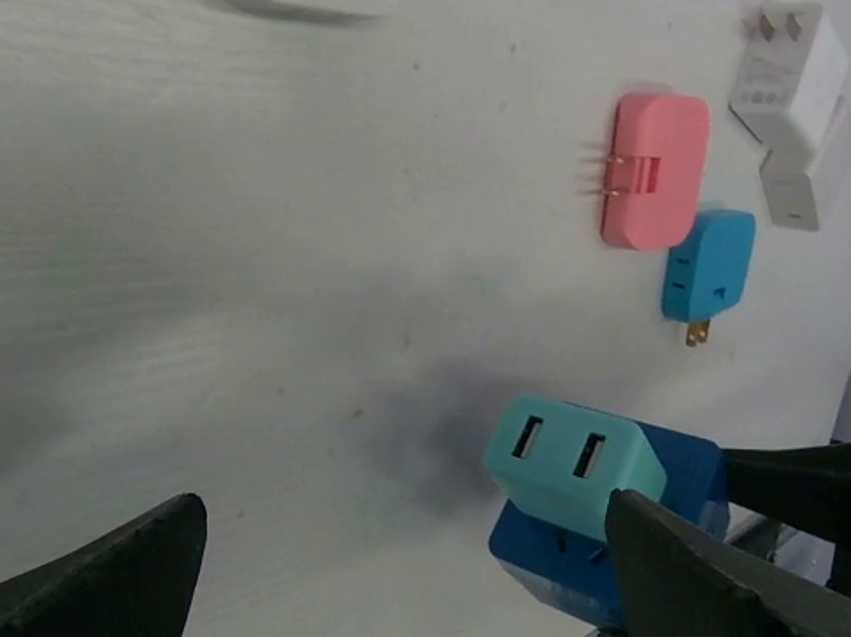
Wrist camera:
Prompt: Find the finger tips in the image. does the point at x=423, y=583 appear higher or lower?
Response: lower

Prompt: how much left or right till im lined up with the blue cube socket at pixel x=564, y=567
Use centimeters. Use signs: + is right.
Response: 4.5

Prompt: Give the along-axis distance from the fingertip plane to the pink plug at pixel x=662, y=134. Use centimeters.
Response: 18.5

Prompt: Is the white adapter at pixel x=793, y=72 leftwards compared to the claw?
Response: no

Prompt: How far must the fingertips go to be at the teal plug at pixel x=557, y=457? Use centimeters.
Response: 4.6

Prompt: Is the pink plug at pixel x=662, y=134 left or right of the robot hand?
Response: right

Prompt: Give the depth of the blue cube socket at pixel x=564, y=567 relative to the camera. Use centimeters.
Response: 20.8

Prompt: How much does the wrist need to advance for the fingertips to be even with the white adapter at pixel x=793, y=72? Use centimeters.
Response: 24.8

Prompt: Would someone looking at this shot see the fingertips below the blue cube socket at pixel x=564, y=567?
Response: no

